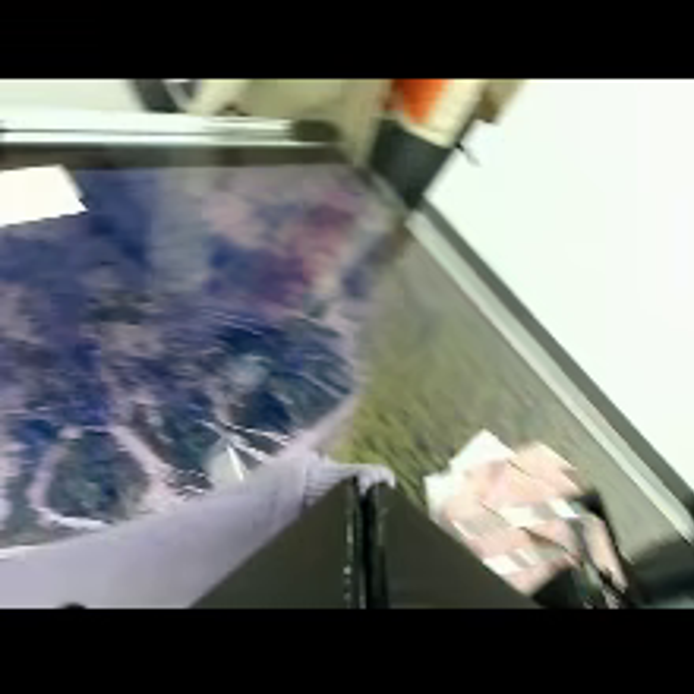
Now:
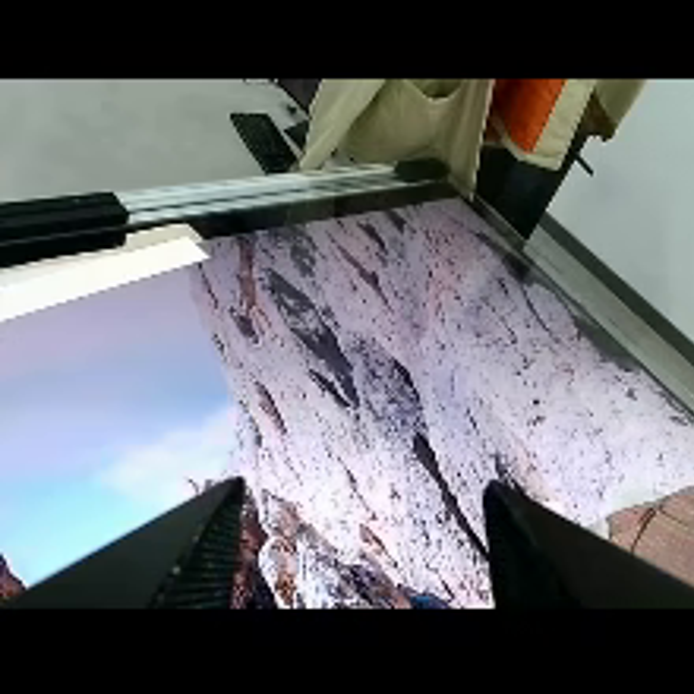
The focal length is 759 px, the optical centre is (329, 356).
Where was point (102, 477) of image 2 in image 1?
out of view
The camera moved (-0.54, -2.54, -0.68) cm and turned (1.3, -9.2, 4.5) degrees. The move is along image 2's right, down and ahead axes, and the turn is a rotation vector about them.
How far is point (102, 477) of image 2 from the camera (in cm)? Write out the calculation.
Match in image 1: out of view, so can't triangulate
Depth by eye ~ 47.5 cm
